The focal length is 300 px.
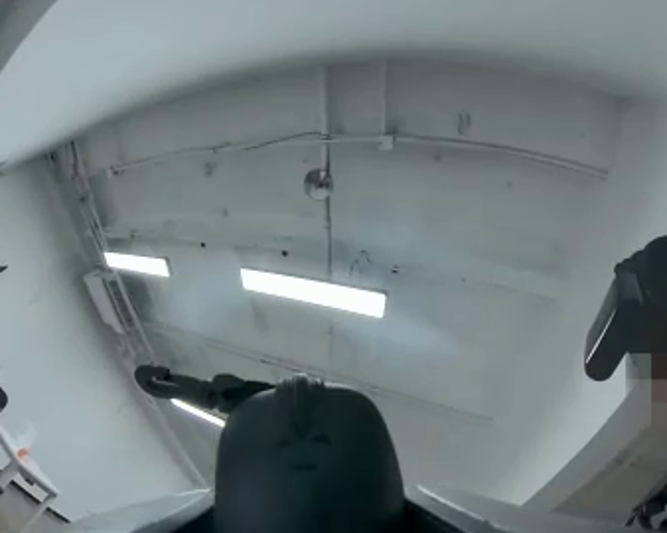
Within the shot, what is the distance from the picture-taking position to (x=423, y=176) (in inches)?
74.73

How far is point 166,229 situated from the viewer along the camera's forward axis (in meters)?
3.088

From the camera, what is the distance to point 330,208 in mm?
2250

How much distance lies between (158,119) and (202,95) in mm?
554

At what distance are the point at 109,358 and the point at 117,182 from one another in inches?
113.39

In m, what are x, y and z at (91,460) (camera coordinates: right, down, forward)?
(-4.198, 3.068, 3.425)

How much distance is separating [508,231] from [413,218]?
616mm

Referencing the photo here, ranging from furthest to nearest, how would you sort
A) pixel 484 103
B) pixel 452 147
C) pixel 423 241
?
pixel 423 241 > pixel 452 147 > pixel 484 103

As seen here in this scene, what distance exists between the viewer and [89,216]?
3.338 meters

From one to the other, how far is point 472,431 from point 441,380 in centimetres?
73.2

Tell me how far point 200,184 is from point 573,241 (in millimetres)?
2920

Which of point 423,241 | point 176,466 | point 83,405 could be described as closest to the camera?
point 423,241

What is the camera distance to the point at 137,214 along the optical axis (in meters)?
3.153

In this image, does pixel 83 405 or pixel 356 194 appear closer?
pixel 356 194

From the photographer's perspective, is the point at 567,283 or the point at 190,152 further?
the point at 190,152

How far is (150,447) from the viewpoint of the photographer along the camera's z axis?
14.946 feet

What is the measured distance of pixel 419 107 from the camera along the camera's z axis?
1652mm

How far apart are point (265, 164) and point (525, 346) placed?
2.425 m

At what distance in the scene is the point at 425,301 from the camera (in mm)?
2249

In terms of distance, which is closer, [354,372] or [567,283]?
[567,283]

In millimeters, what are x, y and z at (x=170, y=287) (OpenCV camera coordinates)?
(-2062, 189, 3509)

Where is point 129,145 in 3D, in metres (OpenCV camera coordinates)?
(-1.930, -1.284, 2.579)

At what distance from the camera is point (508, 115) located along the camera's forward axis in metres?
1.484
